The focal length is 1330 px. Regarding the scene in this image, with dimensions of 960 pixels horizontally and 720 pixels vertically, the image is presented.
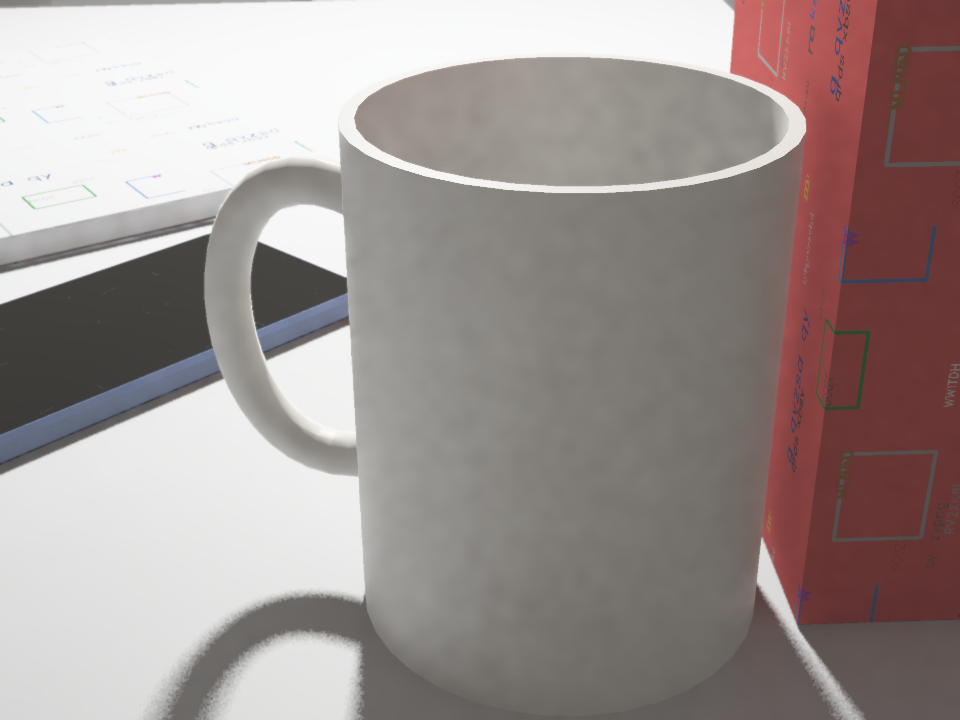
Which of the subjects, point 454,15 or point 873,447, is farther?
point 454,15

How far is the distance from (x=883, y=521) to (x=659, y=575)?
54 mm

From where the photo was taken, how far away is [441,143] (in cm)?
28.3

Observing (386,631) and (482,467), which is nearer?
(482,467)

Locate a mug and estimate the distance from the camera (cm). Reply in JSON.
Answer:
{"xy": [545, 363], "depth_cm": 22.4}

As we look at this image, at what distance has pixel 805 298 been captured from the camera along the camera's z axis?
0.270 m

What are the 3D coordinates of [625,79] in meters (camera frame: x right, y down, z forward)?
(0.031, -0.059, 0.283)

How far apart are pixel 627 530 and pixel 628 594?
0.014m

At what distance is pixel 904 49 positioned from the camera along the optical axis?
0.226 meters

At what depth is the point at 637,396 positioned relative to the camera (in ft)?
0.748

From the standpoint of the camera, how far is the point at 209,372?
1.255ft

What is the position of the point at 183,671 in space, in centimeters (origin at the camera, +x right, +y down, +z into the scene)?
(-6.0, 6.3, 27.2)

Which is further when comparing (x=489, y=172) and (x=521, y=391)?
(x=489, y=172)

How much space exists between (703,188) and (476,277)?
0.040 metres

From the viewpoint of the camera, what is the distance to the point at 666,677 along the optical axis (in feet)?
0.855

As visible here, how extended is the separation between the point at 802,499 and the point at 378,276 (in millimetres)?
103

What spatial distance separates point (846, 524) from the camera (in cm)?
27.1

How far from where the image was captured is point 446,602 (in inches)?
10.06
